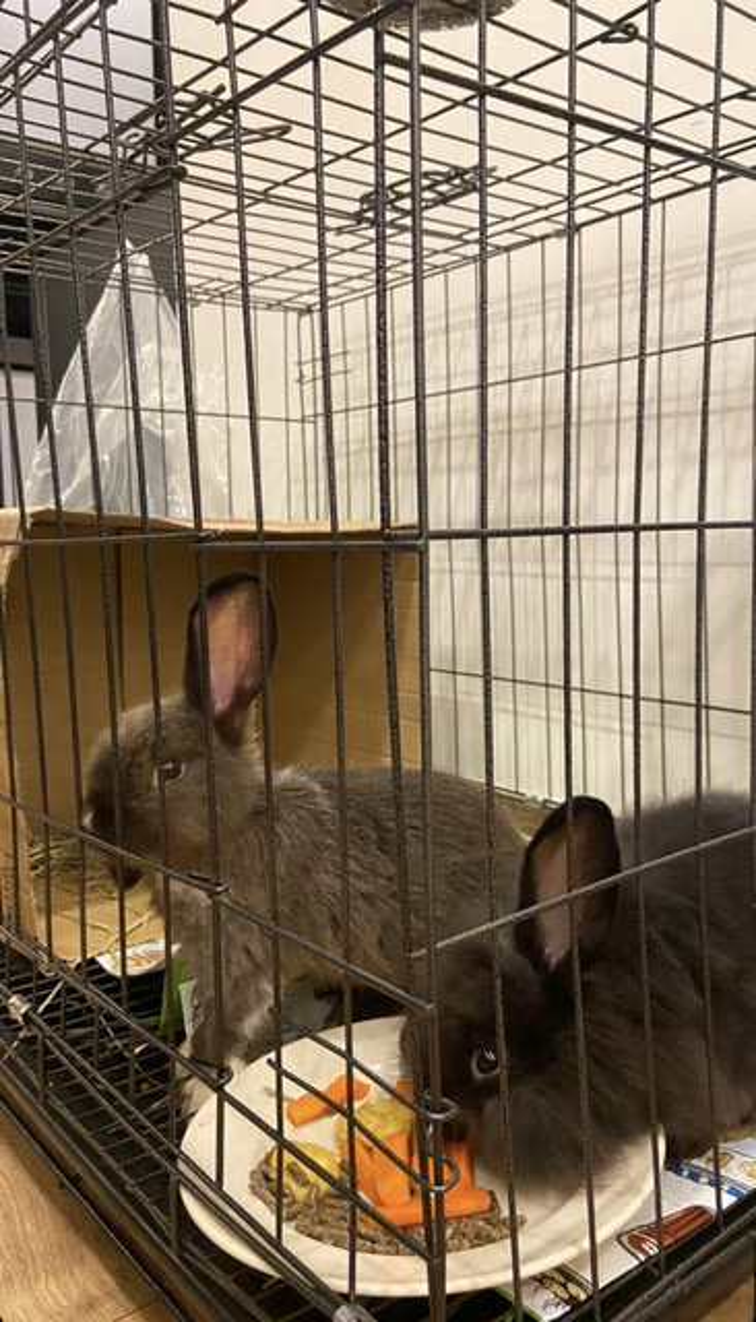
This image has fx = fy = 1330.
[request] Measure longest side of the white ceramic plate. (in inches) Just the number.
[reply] 8.1
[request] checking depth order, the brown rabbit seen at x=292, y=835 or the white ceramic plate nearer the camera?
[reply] white ceramic plate
